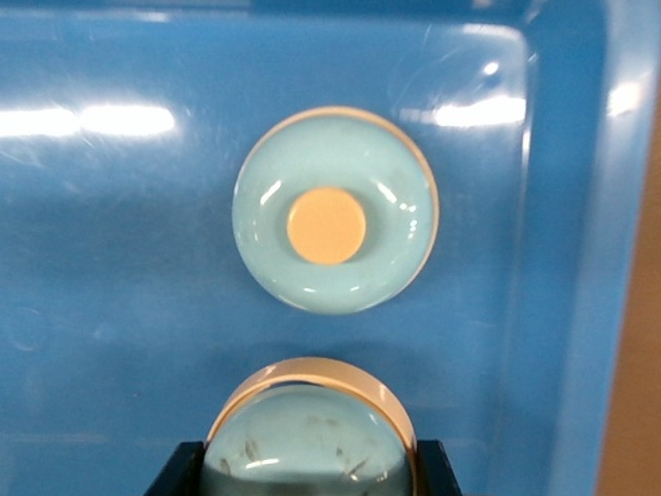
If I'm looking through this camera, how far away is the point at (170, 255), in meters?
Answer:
0.18 meters
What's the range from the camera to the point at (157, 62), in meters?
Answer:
0.17 meters
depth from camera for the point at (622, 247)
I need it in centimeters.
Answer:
14 centimeters
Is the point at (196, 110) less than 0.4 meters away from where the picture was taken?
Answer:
yes
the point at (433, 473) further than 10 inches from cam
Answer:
no
